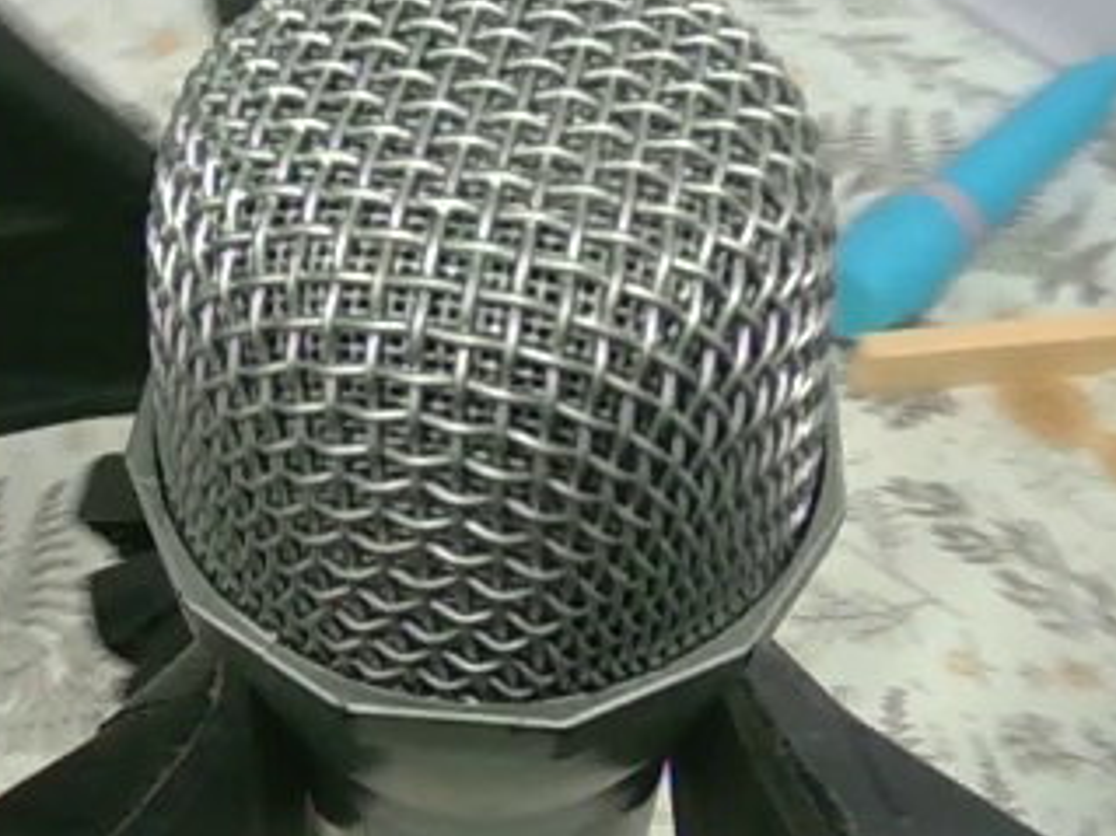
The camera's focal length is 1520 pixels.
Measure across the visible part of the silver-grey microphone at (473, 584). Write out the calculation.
True size ≈ 4.1 cm
Endpoints: (179, 592), (805, 576)
Size in pixels = √((805 − 179)² + (592 − 576)²) = 626 px
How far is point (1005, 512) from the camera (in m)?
0.552
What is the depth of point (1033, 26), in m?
0.723
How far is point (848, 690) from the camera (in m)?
0.499
